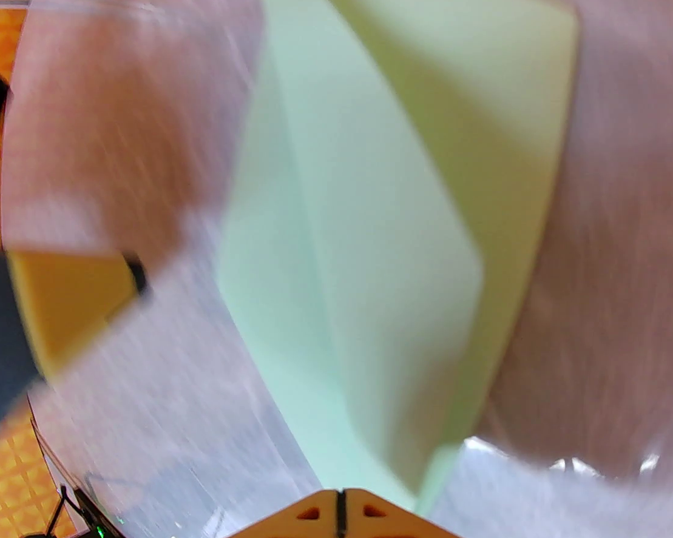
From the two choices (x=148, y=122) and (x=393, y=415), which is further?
(x=148, y=122)

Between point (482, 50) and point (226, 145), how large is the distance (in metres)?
0.092

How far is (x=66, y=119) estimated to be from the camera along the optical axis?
0.743ft

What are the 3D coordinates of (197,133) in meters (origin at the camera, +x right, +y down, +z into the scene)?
(-0.054, -0.053, 0.145)

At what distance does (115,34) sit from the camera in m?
0.180

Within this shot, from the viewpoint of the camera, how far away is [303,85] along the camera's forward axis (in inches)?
4.56

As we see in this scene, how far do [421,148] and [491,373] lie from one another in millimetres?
61

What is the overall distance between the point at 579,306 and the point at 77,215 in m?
0.269

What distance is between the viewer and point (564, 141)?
0.260 feet

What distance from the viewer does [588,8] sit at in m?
0.068

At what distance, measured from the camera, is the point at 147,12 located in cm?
16.0

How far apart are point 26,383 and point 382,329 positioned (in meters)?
0.102

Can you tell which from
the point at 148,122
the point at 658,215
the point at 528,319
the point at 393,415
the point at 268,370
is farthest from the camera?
the point at 148,122

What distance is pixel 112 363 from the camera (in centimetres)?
21.8

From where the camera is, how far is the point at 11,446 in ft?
1.505

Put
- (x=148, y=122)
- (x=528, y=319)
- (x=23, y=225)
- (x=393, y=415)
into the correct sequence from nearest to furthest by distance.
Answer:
(x=528, y=319) → (x=393, y=415) → (x=148, y=122) → (x=23, y=225)

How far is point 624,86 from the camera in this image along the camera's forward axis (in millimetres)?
68

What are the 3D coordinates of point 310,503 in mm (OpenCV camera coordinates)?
(-5, 50, 76)

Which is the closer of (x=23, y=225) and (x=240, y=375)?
(x=240, y=375)

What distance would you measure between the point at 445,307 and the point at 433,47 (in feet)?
0.227

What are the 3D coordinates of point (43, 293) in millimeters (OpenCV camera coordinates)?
(-76, 5, 84)

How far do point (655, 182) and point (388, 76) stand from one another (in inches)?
2.92

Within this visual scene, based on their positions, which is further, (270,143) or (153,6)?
(153,6)
